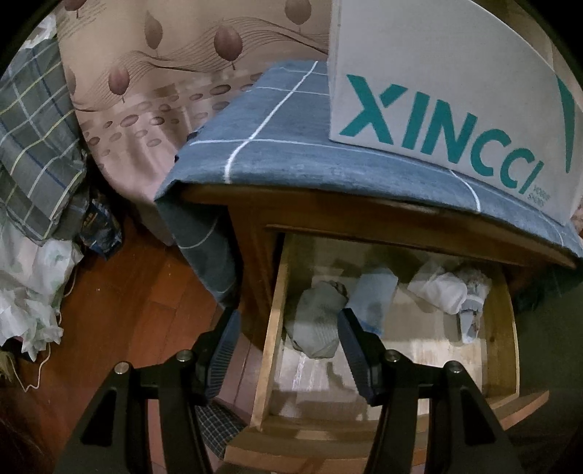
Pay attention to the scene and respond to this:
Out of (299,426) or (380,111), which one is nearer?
(380,111)

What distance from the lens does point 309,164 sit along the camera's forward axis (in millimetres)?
92

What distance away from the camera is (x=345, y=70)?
0.081 metres

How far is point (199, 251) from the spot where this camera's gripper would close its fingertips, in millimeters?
105

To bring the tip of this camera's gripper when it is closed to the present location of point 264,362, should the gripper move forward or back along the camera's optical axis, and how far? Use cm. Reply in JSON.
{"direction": "forward", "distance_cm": 6.0}

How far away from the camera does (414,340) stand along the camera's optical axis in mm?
257

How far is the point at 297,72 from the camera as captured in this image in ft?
0.795

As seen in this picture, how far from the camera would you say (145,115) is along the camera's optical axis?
356mm

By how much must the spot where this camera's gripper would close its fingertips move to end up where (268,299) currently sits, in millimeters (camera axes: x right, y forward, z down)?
(-28, 185, 35)

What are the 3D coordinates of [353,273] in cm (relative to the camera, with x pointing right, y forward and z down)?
(9.5, 31.6, 3.3)

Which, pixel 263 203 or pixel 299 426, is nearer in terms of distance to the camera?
pixel 263 203

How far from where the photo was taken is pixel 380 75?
3.08 inches

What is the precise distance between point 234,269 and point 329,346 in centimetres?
14.6

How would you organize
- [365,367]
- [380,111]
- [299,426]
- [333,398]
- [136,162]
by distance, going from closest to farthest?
[365,367]
[380,111]
[299,426]
[333,398]
[136,162]

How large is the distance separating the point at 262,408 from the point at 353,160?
8.04 inches

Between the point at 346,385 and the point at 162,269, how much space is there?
605 millimetres

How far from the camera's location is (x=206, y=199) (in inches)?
4.90

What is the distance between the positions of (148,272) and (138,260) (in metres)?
0.073

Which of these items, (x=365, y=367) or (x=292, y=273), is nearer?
(x=365, y=367)

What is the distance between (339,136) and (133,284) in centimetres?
71.6

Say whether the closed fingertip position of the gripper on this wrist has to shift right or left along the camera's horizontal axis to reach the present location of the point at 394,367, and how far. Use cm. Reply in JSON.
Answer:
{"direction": "right", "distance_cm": 3.9}

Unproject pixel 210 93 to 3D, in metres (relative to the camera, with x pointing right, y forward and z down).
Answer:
(-0.155, 0.350, -0.315)

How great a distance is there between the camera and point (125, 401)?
4.5cm

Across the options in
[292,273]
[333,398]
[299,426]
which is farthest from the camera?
[292,273]

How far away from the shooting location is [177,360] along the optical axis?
0.071 m

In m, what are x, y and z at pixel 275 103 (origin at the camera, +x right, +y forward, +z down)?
(-0.010, 0.156, -0.121)

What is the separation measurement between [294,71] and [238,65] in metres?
0.176
